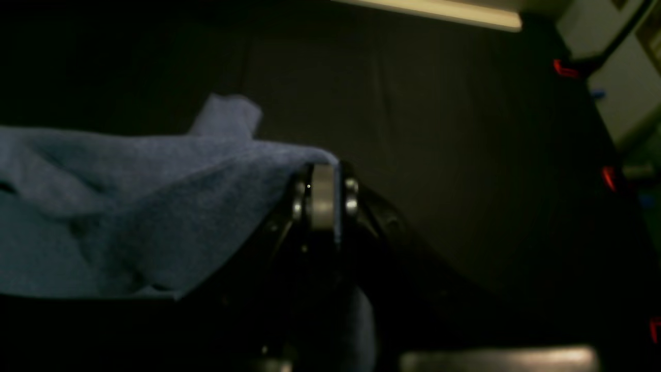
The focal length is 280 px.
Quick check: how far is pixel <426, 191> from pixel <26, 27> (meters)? Best guess: 0.573 m.
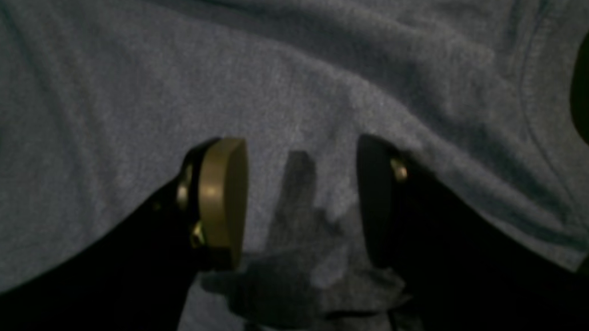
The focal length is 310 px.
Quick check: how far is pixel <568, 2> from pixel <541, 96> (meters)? Best guess: 0.063 m.
